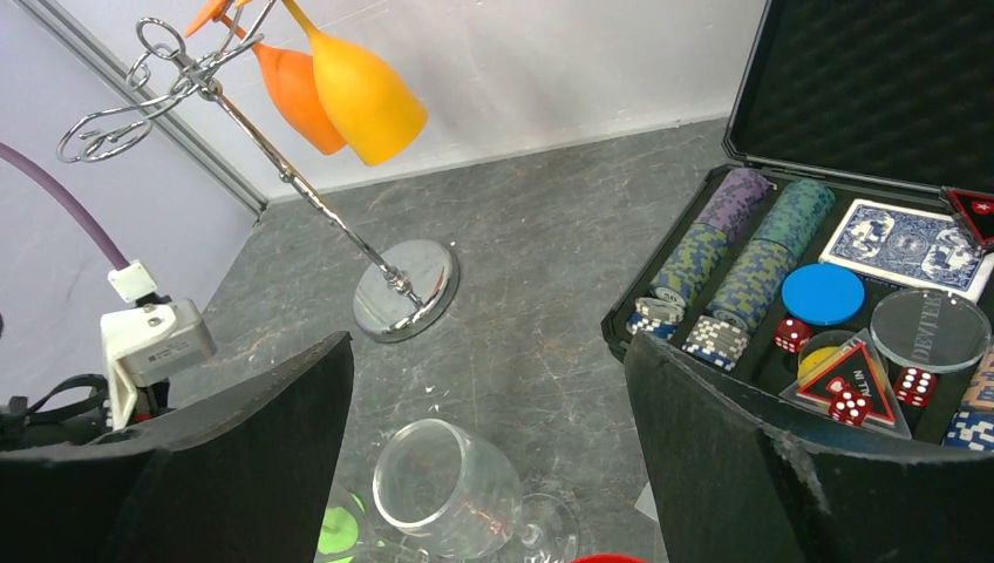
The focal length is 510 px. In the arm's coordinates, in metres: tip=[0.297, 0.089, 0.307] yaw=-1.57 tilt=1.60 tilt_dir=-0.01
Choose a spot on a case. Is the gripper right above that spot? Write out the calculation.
Case: pixel (864, 112)
Spot straight below the gripper: (668, 557)
Gap right in the image ≈ 0.231 m
Gap up in the image ≈ 0.277 m
Image right, in the arm's axes = (cos(yaw), sin(yaw)) = (cos(-1.57), sin(-1.57)) = (0.001, -1.000)
Image up, in the arm's axes = (-sin(yaw), cos(yaw)) = (1.000, 0.001)
Move = gap right × image right + gap up × image up = 0.231 × (0.001, -1.000) + 0.277 × (1.000, 0.001) = (0.277, -0.231) m
Goal = tip + move = (0.297, 0.089) + (0.277, -0.231) = (0.574, -0.142) m
Distance to move = √(0.277² + (-0.231)²) = 0.361 m
Lined up (within 0.02 m)? 0.361 ≥ 0.02, so no
